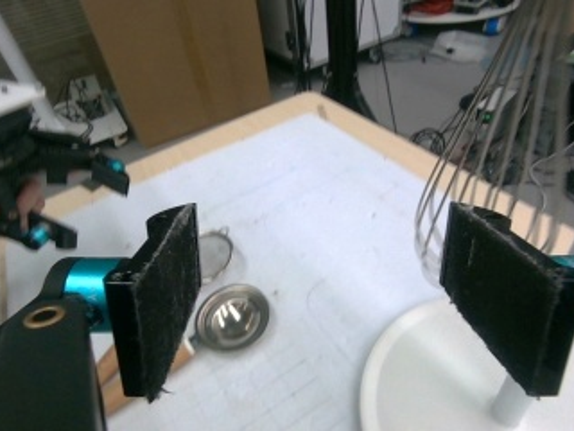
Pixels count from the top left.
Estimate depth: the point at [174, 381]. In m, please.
0.345
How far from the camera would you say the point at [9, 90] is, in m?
0.299
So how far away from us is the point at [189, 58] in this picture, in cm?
179.6
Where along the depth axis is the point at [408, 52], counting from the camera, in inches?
96.0
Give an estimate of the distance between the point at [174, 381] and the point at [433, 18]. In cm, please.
268.8
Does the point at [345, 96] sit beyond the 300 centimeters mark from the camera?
No.
